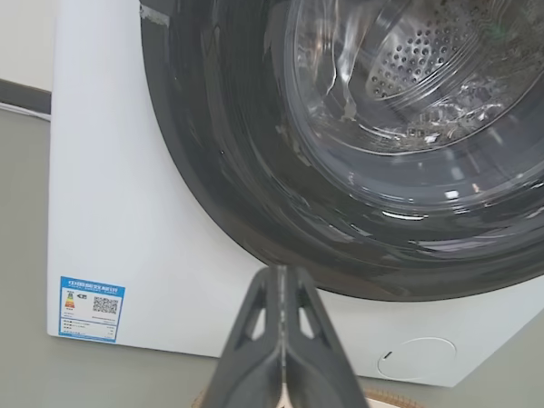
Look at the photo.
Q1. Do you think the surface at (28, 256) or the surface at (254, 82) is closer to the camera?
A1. The surface at (254, 82).

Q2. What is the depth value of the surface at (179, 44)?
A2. About 29.0 centimetres.

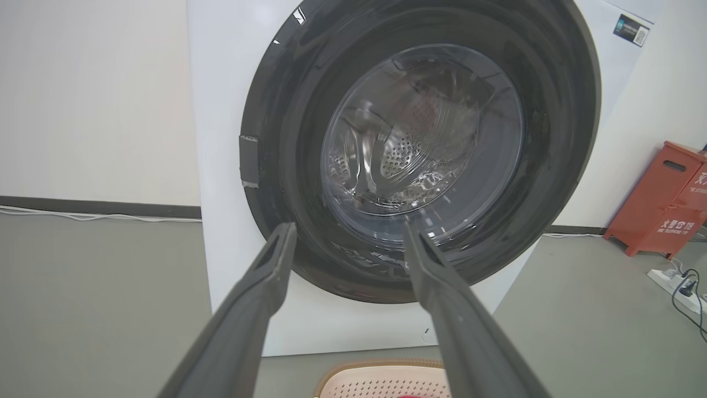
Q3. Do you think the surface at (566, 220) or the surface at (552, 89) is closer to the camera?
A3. The surface at (552, 89).

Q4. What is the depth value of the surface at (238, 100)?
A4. About 29.4 centimetres.

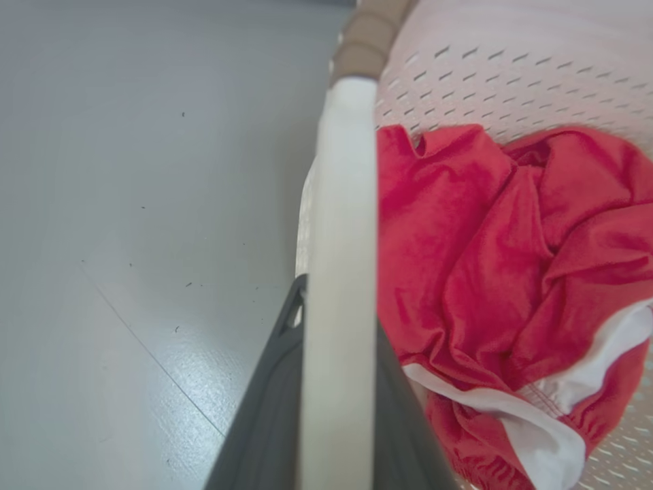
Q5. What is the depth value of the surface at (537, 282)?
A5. About 18.3 centimetres.

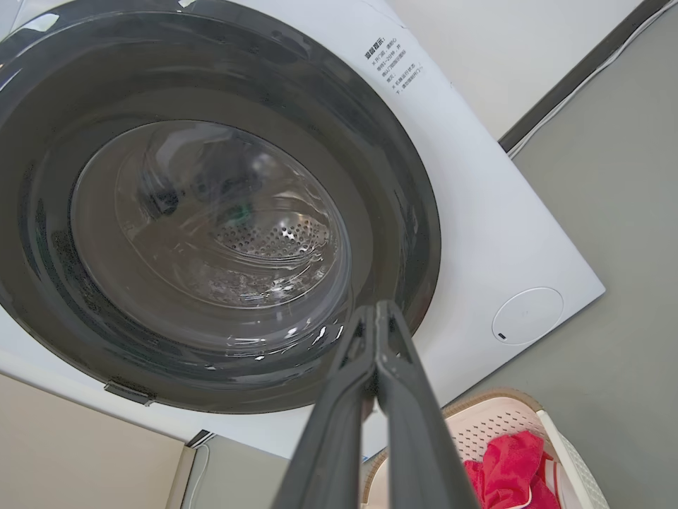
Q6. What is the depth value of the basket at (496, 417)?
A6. About 39.7 centimetres.

